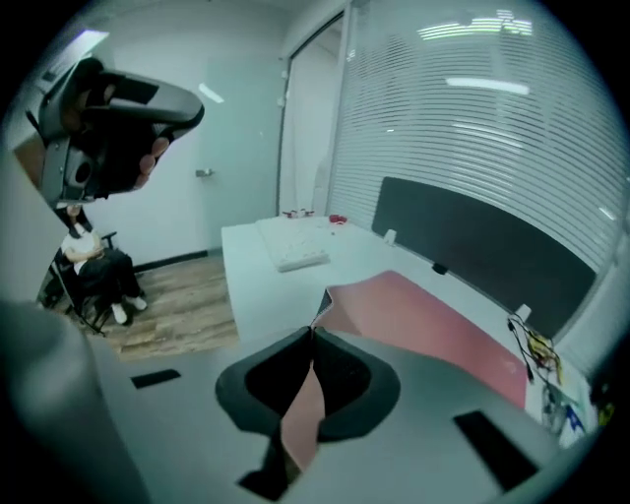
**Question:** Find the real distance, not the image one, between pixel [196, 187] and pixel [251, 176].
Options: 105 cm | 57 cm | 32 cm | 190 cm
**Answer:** 57 cm

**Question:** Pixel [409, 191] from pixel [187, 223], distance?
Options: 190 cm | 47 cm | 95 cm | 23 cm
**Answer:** 190 cm

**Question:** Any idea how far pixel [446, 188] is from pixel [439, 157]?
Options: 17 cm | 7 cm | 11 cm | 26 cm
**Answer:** 11 cm

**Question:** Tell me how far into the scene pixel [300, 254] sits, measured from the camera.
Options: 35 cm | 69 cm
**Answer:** 35 cm

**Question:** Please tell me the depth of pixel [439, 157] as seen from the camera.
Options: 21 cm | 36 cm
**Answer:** 36 cm

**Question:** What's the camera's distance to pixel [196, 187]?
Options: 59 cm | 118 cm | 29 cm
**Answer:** 118 cm

